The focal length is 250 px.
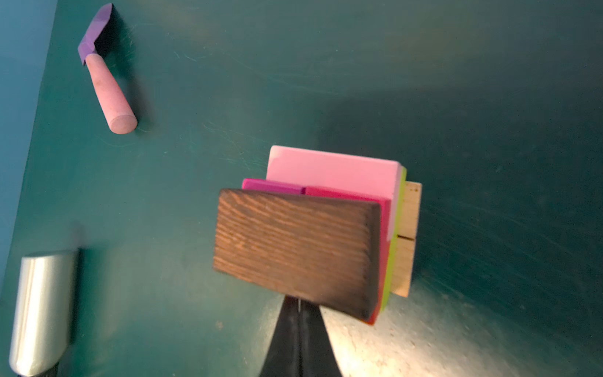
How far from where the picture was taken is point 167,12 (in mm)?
243

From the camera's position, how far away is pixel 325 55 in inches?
6.22

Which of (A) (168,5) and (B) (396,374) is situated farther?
(A) (168,5)

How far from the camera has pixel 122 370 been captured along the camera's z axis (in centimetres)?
25.0

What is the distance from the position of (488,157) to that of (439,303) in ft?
0.229

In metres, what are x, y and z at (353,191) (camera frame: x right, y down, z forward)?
(0.021, 0.000, 0.102)

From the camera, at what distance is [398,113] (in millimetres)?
137

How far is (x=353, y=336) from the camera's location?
0.149 meters

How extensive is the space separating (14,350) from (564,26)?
491mm

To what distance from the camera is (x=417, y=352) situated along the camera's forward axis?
13.4cm

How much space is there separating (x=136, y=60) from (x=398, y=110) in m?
0.294

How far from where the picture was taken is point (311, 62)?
16.3 centimetres

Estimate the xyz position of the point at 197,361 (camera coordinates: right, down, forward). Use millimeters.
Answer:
(-81, 124, 204)

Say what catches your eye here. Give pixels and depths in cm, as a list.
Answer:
- dark brown block [293, 247]: 8.4 cm
- silver bottle [42, 308]: 26.5 cm
- pink handle [106, 87]: 24.6 cm

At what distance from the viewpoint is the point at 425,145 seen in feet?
0.432

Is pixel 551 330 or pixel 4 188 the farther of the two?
pixel 4 188

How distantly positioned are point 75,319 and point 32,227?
0.201m

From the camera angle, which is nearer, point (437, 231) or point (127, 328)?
point (437, 231)
